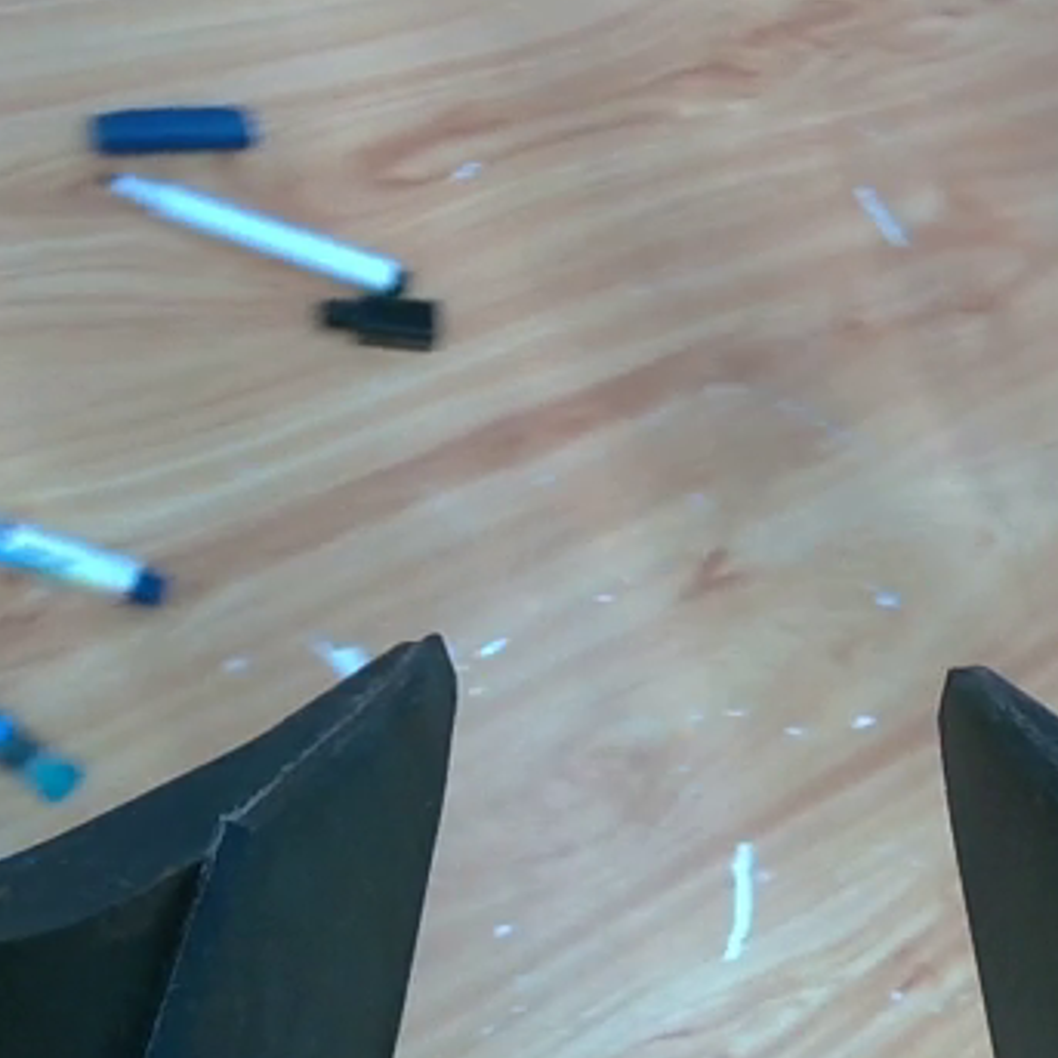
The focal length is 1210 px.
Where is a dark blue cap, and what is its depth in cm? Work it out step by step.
Position in the image: (177, 131)
Edges: (87, 133), (257, 127)
Size in pixels = sqrt((257 - 87)^2 + (133 - 127)^2) = 170 px
Real size: about 4.5 cm
Depth = focal length * real size / size in pixels = 1210 * 4.5 / 170 = 32.0 cm
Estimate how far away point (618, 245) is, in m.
0.398
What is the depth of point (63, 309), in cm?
32.2
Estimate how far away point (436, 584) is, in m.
0.347
